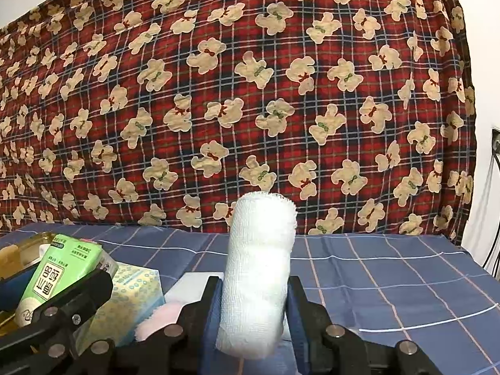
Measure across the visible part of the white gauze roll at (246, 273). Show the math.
Real size ≈ 3.0 cm
Opposite edges: (224, 271), (288, 279)
Apparent size = √((288 − 224)² + (279 − 271)²) = 64 px
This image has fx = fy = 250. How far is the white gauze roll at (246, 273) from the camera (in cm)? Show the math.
Distance = focal length × real size ÷ apparent size = 250 × 3.0 ÷ 64 = 11.7 cm
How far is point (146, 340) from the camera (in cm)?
7.2
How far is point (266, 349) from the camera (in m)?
0.10
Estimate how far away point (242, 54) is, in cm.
39.4
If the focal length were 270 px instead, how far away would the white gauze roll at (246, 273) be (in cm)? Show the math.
Distance = focal length × real size ÷ apparent size = 270 × 3.0 ÷ 64 = 12.7 cm
